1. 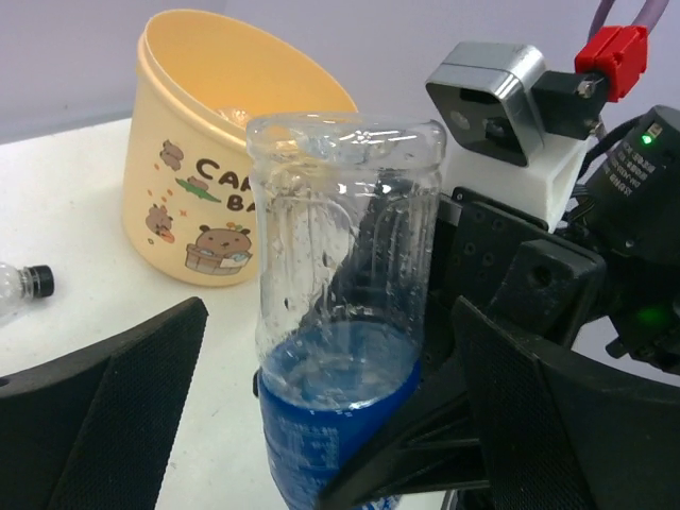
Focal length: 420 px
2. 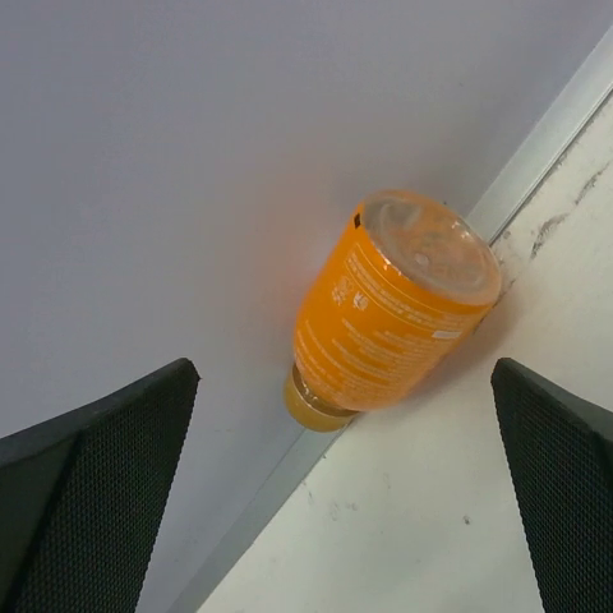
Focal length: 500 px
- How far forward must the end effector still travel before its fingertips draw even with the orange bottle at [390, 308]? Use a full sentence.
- Along where the gripper points, the separation between its tips and the orange bottle at [390, 308] is 3.2cm.
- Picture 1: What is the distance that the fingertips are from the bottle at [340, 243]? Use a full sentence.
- Measured at the fingertips, my distance to the bottle at [340, 243] is 3.0cm.
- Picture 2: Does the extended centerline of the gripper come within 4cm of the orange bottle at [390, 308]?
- Yes
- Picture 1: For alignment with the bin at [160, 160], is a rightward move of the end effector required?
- No
